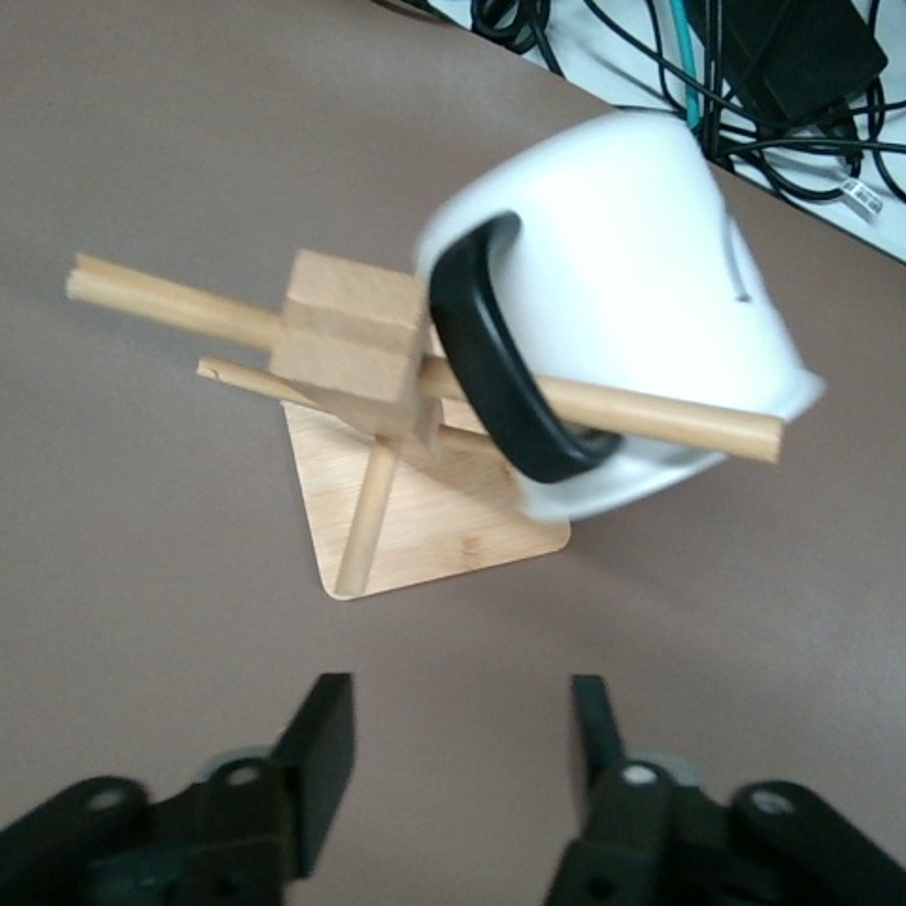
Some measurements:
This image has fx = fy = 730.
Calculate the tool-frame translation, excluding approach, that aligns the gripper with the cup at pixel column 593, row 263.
Right: 3.1 centimeters / up: 10.7 centimeters
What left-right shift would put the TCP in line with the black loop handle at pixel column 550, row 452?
Right: 2.0 centimeters
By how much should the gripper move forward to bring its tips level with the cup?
1.3 centimeters
